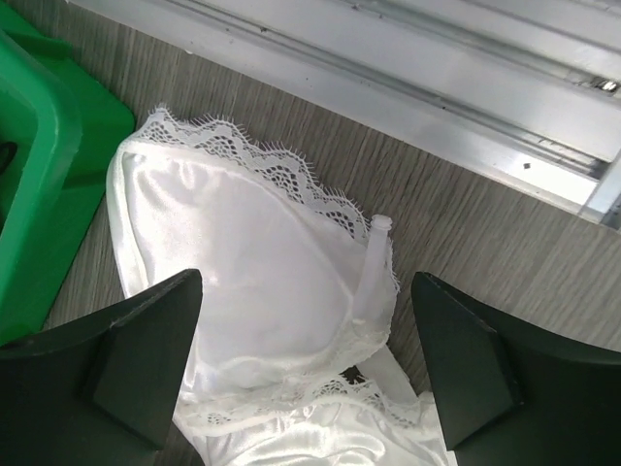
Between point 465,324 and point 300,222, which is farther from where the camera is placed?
point 300,222

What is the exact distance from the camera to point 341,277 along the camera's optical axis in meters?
0.171

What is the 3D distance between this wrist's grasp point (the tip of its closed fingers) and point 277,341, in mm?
44

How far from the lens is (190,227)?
187mm

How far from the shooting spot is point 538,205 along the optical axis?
0.161m

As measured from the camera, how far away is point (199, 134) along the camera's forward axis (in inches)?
7.24

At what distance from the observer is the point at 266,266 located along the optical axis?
0.600 ft

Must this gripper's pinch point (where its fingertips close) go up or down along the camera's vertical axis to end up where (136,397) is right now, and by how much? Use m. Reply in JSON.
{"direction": "down", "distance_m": 0.024}

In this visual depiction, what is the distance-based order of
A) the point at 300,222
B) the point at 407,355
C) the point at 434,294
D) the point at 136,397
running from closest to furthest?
the point at 136,397 → the point at 434,294 → the point at 300,222 → the point at 407,355

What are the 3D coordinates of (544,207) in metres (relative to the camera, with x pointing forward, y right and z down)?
(0.160, 0.099, -0.011)

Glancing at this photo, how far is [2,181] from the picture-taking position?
0.255 meters

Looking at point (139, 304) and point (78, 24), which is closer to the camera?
point (139, 304)

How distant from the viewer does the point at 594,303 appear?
16.3cm

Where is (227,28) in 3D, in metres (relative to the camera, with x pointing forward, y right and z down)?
(0.200, -0.045, -0.108)

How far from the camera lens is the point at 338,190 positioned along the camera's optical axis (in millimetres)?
187

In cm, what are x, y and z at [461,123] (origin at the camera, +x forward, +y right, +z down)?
(17.5, 6.9, -5.0)

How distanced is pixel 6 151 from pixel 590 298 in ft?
1.107

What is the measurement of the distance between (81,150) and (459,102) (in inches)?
7.08

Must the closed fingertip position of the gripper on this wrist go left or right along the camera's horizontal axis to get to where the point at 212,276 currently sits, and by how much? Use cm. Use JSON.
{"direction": "left", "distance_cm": 4.7}

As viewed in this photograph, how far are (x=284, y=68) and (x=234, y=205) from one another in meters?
0.077

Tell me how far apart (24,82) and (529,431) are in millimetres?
201

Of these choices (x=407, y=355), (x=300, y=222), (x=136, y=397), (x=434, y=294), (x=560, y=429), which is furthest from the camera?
(x=407, y=355)

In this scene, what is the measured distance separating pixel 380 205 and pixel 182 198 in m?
0.096

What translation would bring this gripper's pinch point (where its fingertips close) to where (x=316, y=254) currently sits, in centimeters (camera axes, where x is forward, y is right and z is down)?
(2.4, 0.5, -0.8)

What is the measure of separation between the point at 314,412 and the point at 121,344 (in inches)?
4.63

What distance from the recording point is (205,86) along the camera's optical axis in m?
0.196
